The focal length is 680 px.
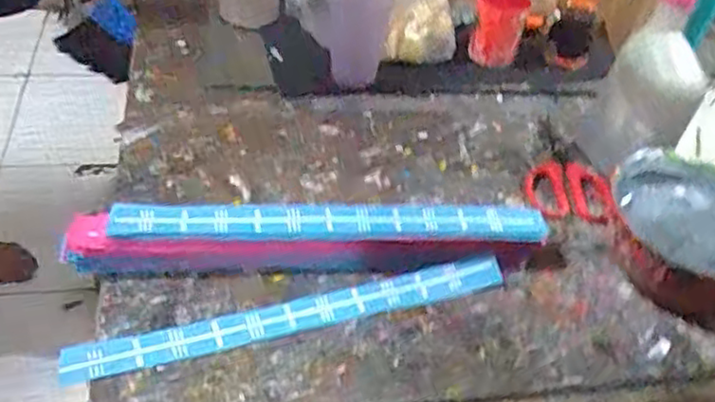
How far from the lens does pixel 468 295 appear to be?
63.2 centimetres

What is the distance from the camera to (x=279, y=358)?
557mm

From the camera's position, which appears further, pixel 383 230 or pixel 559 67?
pixel 559 67

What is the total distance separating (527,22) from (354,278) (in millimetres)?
500

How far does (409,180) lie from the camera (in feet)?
2.42

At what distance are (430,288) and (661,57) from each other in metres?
0.35

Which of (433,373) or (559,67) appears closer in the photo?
(433,373)

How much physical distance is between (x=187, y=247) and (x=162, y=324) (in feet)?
0.22

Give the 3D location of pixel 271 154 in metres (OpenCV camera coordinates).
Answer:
(-0.095, -0.052, 0.756)

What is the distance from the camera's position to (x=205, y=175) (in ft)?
2.31

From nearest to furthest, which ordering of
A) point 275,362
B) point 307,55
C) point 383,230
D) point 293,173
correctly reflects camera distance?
1. point 275,362
2. point 383,230
3. point 293,173
4. point 307,55

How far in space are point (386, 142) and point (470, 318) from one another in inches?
10.14

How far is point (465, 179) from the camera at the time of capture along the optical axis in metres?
0.75

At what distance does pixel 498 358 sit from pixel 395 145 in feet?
0.96

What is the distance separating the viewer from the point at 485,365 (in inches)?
22.77

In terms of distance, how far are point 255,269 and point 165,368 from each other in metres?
0.12

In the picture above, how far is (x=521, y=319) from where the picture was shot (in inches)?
24.36

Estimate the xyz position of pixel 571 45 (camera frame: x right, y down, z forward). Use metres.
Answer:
(0.300, -0.219, 0.961)

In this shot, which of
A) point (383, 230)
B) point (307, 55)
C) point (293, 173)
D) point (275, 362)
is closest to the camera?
point (275, 362)

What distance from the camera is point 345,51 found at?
0.92 m

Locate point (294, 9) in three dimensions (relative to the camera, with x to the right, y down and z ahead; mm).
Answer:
(-85, -257, 919)

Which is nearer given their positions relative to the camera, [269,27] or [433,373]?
[433,373]

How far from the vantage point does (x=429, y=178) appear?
0.75m
